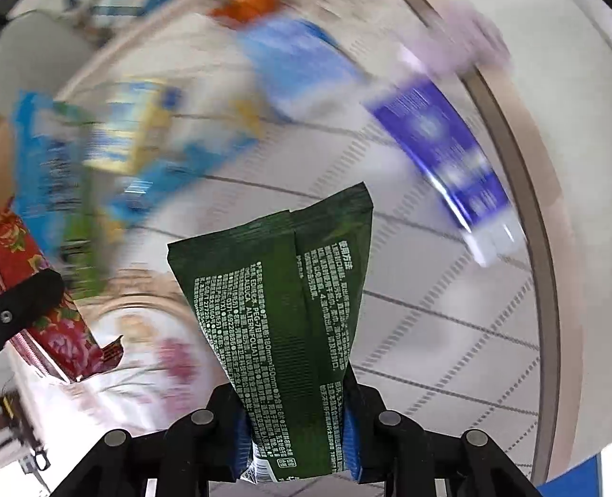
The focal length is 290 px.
The z-distance from the camera to the spot at pixel <80, 242> is 26 centimetres.
From the lens, the spot at pixel <180, 140> is about 24 centimetres away.
The scene depth at the spot at pixel <502, 202> is 17 centimetres.
The photo places the spot at pixel <430, 187> at a depth of 19 centimetres.
Measured from the camera, the spot at pixel <149, 339> is 24 centimetres away.
The z-distance from the camera to the spot at pixel <443, 343> is 19 centimetres.
